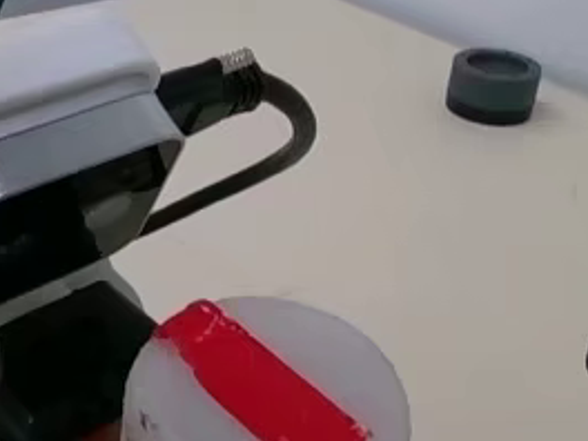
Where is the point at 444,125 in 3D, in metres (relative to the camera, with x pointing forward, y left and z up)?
(0.688, -0.112, 0.070)

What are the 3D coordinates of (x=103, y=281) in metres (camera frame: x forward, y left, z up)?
(0.204, 0.045, -0.015)

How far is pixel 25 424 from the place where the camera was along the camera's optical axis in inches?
6.70

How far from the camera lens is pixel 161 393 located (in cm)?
13.3

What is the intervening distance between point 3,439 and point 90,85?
7.6 centimetres

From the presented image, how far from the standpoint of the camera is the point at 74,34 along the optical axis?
0.509 feet

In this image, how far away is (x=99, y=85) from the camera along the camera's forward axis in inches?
6.04

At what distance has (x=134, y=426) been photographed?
0.133 metres

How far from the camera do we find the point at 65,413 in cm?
17.4

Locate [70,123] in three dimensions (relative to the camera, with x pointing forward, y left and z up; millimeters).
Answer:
(148, 38, 16)

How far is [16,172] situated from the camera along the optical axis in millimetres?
140

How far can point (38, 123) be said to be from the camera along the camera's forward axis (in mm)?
146

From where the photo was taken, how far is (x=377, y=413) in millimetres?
134
